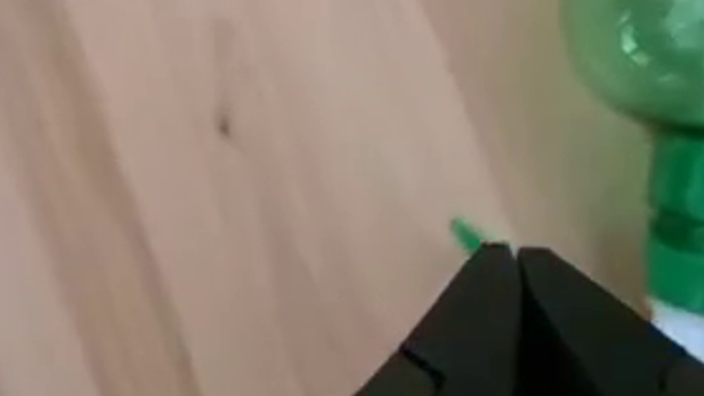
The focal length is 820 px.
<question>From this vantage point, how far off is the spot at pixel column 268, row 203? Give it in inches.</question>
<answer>9.0</answer>
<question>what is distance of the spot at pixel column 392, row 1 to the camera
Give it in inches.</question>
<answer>9.2</answer>
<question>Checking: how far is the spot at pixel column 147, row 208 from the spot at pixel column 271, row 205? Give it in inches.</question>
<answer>1.3</answer>
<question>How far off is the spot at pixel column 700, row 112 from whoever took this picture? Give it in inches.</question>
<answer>6.6</answer>
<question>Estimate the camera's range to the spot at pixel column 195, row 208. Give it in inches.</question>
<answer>9.1</answer>
